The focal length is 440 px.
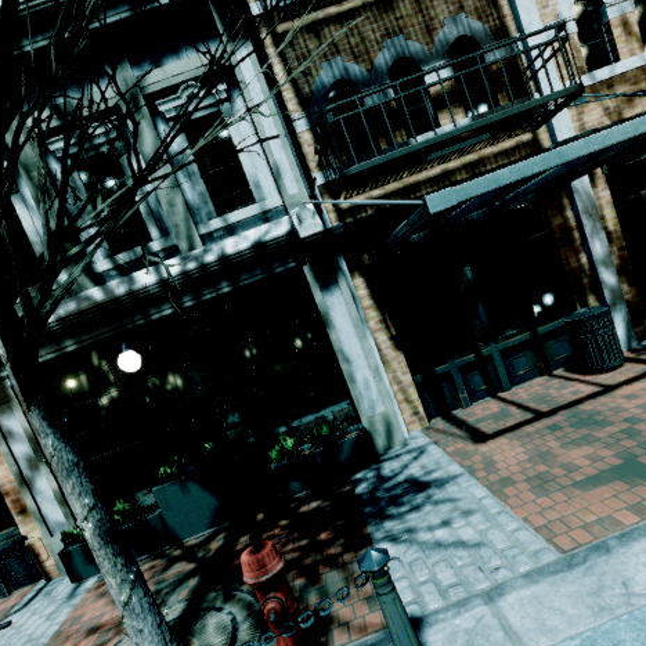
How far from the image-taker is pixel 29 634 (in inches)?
195

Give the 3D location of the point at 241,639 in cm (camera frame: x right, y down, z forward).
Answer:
(-67, 261, 343)

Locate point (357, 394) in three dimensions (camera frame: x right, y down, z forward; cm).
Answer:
(52, 109, 648)

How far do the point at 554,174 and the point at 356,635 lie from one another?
205 inches

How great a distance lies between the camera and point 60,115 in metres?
6.45

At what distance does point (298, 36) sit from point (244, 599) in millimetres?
7395

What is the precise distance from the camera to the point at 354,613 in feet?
10.8

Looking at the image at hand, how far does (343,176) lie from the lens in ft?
18.5

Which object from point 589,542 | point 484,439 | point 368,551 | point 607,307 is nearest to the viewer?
point 368,551

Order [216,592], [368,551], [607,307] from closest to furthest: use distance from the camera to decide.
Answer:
[368,551] → [216,592] → [607,307]

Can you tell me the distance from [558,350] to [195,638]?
6.64m

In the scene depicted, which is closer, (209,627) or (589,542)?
(589,542)

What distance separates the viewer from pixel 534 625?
2.54 meters

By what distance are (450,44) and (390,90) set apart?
1131 mm

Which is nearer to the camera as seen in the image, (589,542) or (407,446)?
(589,542)

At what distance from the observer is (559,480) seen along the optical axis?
159 inches

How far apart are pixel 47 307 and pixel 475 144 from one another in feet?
19.4

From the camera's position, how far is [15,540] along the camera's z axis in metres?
6.48

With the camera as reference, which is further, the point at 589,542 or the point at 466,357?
the point at 466,357

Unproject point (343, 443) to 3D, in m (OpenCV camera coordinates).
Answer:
(0.30, 1.70, 6.05)

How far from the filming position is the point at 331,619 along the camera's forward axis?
3.32 meters

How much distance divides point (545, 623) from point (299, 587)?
2.20 metres

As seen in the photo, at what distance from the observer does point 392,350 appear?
696 cm
